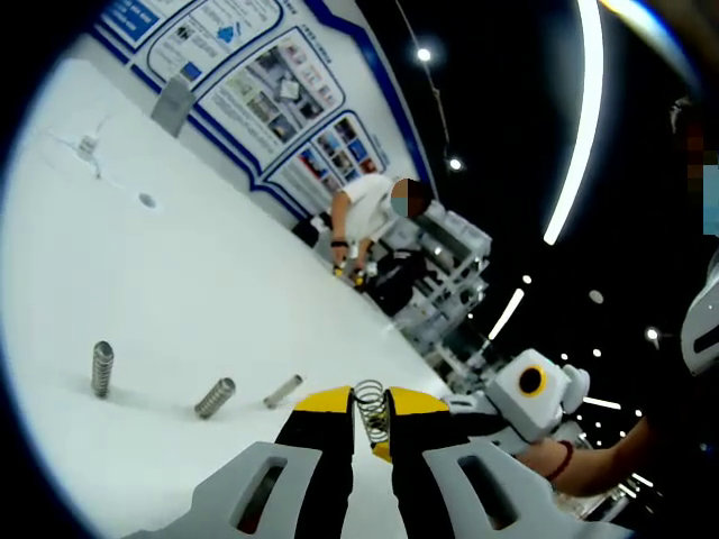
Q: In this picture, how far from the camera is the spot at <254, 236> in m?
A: 0.7
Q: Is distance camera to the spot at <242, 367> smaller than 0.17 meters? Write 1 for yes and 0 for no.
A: 0
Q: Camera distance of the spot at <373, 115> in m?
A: 2.1
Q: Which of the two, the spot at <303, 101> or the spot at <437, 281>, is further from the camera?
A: spot at <437, 281>
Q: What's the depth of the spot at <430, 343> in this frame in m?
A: 3.5
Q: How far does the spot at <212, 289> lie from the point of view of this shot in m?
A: 0.3
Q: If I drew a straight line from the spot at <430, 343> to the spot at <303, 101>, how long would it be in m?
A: 3.5
